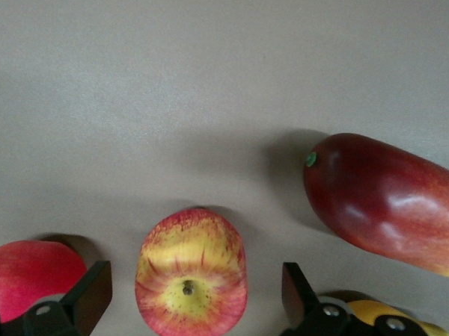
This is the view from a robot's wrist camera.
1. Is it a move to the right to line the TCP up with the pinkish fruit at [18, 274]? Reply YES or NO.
NO.
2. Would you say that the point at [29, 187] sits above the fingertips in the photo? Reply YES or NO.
YES.
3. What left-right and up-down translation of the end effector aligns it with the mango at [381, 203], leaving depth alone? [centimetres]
Right 9.9 cm, up 4.5 cm.
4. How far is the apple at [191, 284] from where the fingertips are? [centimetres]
0.8 cm.
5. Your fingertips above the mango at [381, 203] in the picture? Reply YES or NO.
NO.
